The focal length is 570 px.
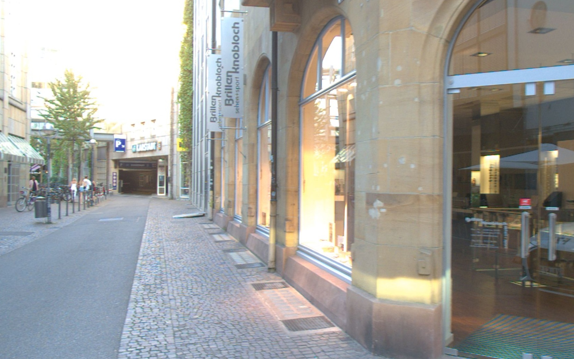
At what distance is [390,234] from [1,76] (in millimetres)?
30673

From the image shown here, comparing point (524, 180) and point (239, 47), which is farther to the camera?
point (524, 180)

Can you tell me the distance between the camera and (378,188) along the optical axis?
4.98 metres

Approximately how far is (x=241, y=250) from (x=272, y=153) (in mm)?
2135

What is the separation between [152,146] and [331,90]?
133ft

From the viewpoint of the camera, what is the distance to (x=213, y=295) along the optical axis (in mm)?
7440

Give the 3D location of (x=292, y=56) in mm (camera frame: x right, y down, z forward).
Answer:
(80, -1733, 8350)

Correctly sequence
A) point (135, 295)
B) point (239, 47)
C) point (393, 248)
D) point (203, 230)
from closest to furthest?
point (393, 248)
point (135, 295)
point (239, 47)
point (203, 230)

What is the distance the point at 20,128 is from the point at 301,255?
99.6ft

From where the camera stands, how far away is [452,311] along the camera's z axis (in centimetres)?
481

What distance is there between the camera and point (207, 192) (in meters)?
23.5

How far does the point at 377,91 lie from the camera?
16.4 feet

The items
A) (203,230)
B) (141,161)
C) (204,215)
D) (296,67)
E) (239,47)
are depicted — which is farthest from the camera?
(141,161)

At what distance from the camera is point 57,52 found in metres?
50.5

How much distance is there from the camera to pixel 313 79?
28.2 feet

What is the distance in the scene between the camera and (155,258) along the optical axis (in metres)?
11.0

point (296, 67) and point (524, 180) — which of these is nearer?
point (296, 67)

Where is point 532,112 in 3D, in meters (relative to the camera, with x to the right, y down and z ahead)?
(7.12, -1.86, 16.28)

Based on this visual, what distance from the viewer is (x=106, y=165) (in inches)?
2264

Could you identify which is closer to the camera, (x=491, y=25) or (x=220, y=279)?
(x=491, y=25)

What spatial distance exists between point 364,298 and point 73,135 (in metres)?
37.1

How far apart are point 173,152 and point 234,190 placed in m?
27.6

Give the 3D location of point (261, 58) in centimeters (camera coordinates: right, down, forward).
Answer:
(-49, -225, 1111)
